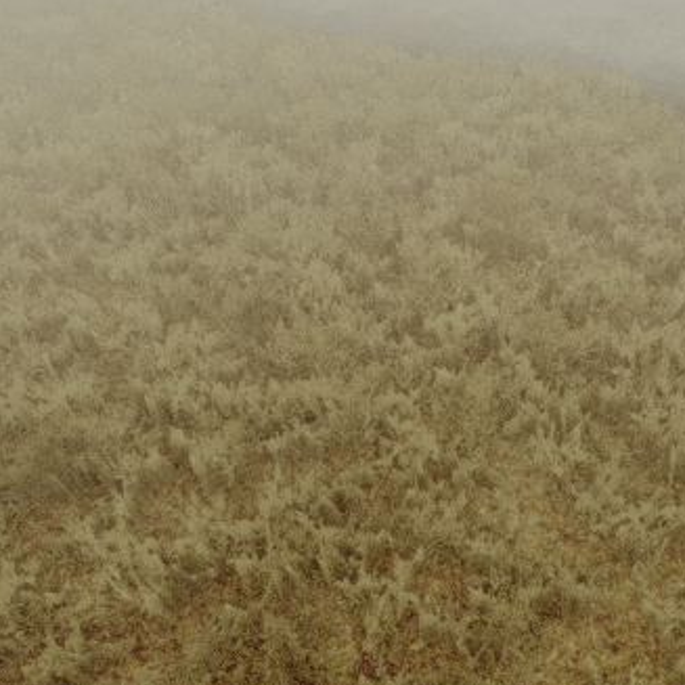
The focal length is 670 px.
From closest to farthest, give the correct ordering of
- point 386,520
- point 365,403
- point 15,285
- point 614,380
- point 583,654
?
point 583,654 → point 386,520 → point 365,403 → point 614,380 → point 15,285

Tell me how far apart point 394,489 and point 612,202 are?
14.0 ft

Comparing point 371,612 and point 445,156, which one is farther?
point 445,156

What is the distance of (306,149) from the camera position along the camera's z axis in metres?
8.36

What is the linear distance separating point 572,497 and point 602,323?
1.46m

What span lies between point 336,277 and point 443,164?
9.36ft

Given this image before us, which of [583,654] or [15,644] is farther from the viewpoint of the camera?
[15,644]

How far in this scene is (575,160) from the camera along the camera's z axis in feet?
23.6

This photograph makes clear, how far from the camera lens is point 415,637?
3900 mm

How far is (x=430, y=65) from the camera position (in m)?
9.79

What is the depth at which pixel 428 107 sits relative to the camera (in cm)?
822

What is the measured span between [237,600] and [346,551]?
0.74 m

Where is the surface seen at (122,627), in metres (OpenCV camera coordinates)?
(-1.35, 1.80, 4.23)

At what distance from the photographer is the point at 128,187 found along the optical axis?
7.79 metres

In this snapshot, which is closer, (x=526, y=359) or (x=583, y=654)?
(x=583, y=654)

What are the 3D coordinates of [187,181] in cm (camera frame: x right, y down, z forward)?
(-165, -174, 799)

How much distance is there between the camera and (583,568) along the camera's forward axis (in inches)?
151

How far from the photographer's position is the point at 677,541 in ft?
13.6

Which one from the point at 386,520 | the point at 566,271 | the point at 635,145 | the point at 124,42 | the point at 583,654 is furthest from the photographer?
the point at 124,42

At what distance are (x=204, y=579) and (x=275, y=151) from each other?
5.83 m

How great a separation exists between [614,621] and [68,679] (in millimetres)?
3296

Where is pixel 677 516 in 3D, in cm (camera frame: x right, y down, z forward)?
(220, 114, 404)

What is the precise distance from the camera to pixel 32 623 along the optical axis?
13.9 ft
